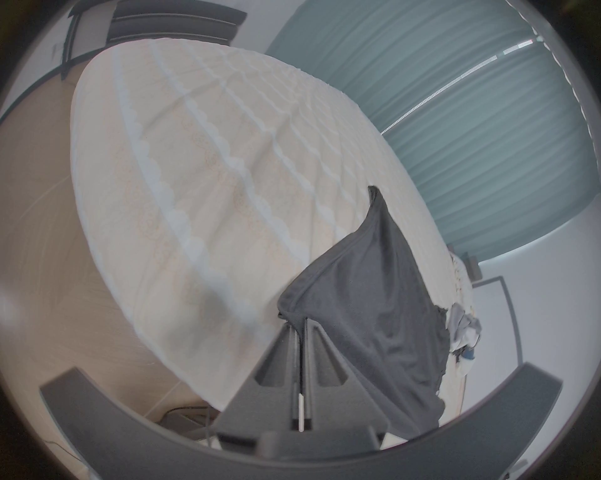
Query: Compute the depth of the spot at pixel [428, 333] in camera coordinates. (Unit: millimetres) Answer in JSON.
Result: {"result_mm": 282}
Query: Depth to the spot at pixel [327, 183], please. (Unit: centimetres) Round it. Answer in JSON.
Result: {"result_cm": 24}
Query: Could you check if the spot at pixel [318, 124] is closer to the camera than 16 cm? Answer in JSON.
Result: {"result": false}
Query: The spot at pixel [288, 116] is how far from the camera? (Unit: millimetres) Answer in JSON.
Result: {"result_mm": 247}
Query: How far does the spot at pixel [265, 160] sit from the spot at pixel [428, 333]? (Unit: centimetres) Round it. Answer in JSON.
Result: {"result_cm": 47}
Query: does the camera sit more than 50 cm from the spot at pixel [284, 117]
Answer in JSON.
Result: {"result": false}
